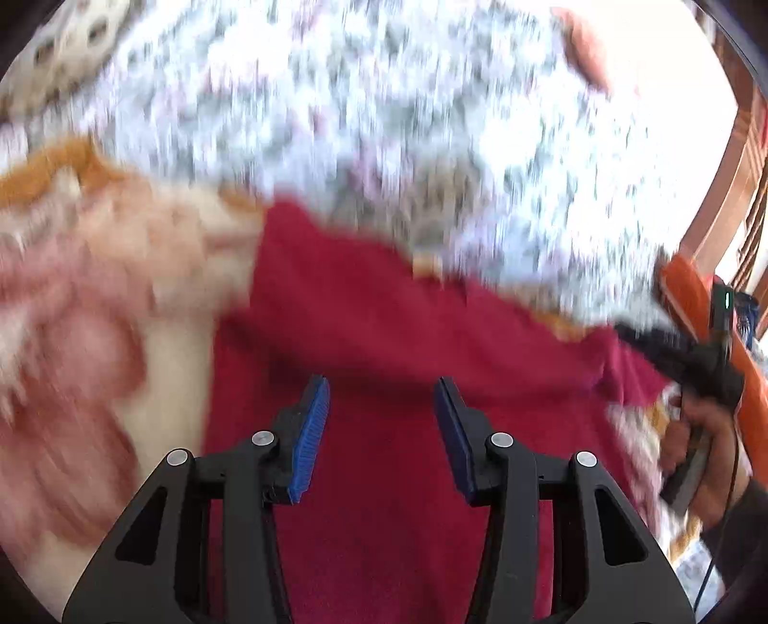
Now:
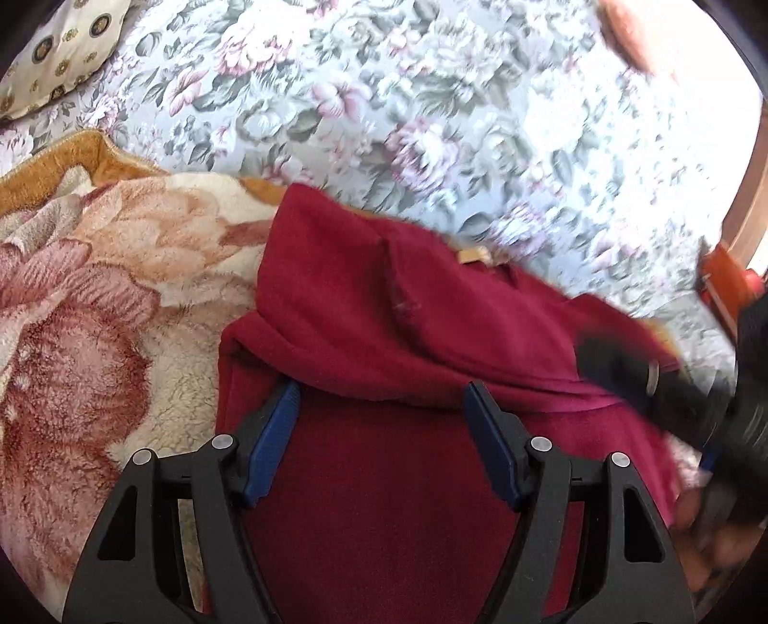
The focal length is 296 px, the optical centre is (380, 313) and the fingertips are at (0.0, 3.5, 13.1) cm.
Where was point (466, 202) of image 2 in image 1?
[421, 219]
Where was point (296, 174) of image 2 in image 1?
[269, 192]
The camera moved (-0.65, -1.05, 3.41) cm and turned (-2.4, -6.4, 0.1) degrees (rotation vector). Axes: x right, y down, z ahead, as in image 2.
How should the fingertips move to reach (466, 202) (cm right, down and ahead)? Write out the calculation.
Same point in image 1: (421, 219)
Lens distortion: too large to triangulate
Depth ≈ 30.7 cm
Right of the camera ≈ 9.7 cm
Down from the camera ≈ -12.6 cm
From the fingertips = (right, down, depth) − fingertips = (9.7, -12.6, 30.7) − (0.0, 3.5, 13.1) = (9.7, -16.1, 17.6) cm
Between the fingers? no
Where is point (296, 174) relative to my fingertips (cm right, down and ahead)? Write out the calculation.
Same point in image 1: (269, 192)
Lens distortion: too large to triangulate
Depth ≈ 28.3 cm
Right of the camera ≈ -9.0 cm
Down from the camera ≈ -14.9 cm
From the fingertips = (right, down, depth) − fingertips = (-9.0, -14.9, 28.3) − (0.0, 3.5, 13.1) = (-9.0, -18.4, 15.2) cm
Between the fingers? no
